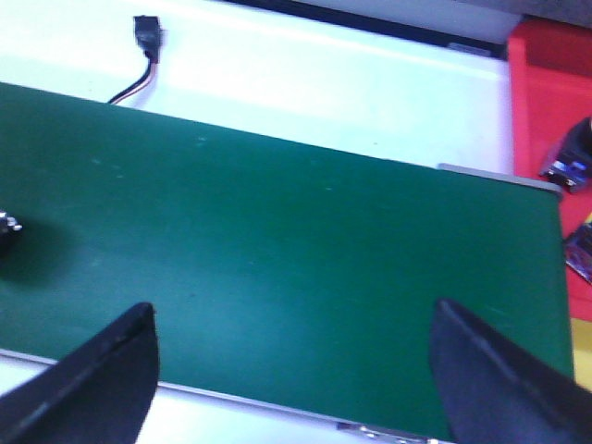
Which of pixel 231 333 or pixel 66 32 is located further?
pixel 66 32

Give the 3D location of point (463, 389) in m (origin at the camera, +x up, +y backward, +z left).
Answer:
(-0.037, -0.097, -0.036)

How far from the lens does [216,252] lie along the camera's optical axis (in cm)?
24.6

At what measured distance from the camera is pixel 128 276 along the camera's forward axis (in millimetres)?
237

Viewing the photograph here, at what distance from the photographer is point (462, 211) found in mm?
269

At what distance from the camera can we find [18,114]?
0.269m

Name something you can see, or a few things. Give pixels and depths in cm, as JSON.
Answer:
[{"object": "red tray", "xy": [548, 111], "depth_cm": 39.4}]

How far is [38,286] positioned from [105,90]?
0.631 ft

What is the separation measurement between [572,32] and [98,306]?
0.407m

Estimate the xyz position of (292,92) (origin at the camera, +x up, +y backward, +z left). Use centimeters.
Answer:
(9.9, -38.1, 0.0)

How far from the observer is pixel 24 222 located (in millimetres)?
243

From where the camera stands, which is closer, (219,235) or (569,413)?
(569,413)

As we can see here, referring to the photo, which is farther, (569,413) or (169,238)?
(169,238)

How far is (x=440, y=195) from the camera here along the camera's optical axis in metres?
0.272

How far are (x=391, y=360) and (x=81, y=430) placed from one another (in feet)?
0.594

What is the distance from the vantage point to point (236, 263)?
245mm

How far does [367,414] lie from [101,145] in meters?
0.205

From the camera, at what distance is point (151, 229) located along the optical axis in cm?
24.8
